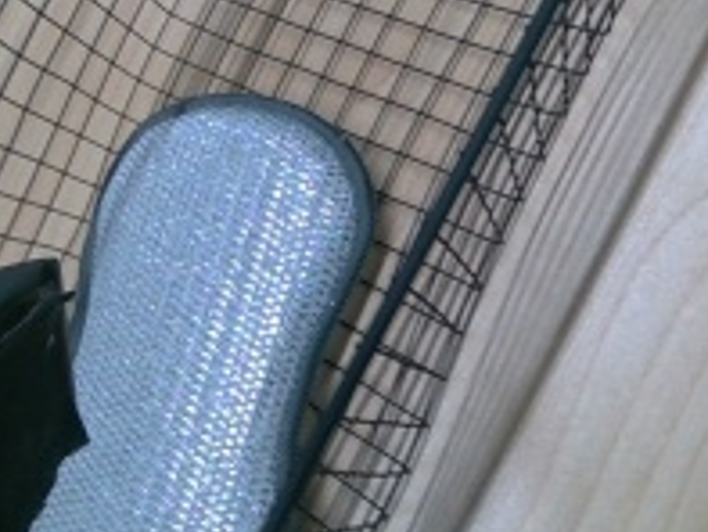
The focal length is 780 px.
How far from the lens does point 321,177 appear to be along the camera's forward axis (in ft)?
0.74

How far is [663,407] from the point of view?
19.4 cm

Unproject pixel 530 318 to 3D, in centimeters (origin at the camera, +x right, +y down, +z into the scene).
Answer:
(4.7, 1.4, 21.0)

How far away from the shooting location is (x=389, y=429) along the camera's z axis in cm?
21.8

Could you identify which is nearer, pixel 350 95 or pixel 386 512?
pixel 386 512

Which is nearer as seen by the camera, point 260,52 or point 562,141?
point 562,141

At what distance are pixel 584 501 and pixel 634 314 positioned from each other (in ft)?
0.16

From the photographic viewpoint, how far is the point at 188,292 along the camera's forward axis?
23.0 cm

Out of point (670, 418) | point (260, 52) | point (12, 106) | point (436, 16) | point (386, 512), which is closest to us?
point (670, 418)

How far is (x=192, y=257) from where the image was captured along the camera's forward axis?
0.762 ft

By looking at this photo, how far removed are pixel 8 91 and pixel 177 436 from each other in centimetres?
16.9

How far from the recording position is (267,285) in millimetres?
224

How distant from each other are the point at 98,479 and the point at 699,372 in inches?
6.56

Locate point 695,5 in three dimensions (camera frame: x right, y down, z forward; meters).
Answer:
(0.093, -0.071, 0.211)

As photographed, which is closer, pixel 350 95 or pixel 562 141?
pixel 562 141

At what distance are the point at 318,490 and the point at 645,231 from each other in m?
0.11

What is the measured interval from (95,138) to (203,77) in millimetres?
48

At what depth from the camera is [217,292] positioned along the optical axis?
0.23 m

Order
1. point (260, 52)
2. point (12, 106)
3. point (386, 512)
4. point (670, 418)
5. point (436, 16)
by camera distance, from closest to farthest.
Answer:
point (670, 418), point (386, 512), point (436, 16), point (260, 52), point (12, 106)

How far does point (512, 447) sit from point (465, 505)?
20 mm

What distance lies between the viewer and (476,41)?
0.23m

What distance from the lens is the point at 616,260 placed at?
20.5cm

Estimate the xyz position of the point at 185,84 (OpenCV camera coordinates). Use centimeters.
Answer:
(-6.0, -6.4, 27.2)
